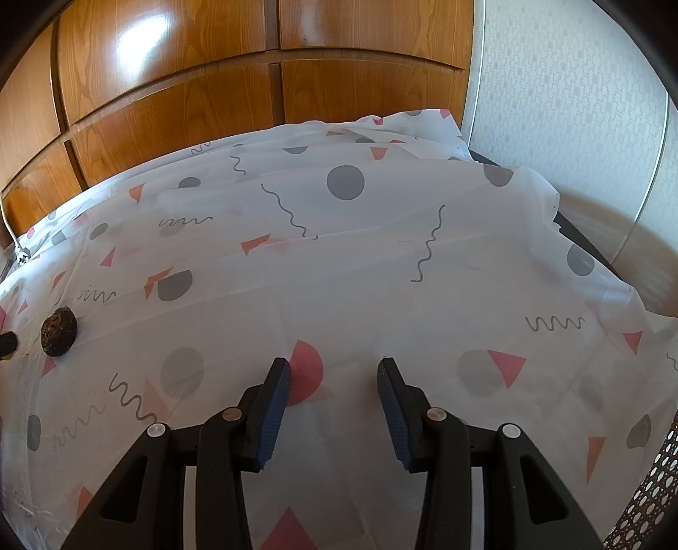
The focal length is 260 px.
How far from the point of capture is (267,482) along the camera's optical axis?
0.087m

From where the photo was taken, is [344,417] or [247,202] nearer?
[344,417]

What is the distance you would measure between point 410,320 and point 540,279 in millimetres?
131

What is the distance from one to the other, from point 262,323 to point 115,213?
0.929 ft

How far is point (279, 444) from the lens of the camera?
0.100 metres

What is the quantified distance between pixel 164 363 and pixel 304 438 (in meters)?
0.092

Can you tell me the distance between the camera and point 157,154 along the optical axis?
0.313 metres

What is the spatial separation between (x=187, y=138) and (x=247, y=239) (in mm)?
291

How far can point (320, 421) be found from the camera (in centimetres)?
10.7

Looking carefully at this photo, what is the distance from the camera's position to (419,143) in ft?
1.037

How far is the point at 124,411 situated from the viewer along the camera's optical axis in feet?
0.336

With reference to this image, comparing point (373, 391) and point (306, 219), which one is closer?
point (373, 391)

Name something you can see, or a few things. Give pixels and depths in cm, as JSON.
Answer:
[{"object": "cloth", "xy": [382, 254], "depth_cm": 17.9}]

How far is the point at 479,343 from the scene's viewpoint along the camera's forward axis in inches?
5.19

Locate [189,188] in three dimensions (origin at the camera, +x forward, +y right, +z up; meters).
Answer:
(0.249, -0.165, 0.122)

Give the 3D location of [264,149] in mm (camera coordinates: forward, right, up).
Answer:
(320, -97, 207)

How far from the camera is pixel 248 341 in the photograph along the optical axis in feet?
0.446
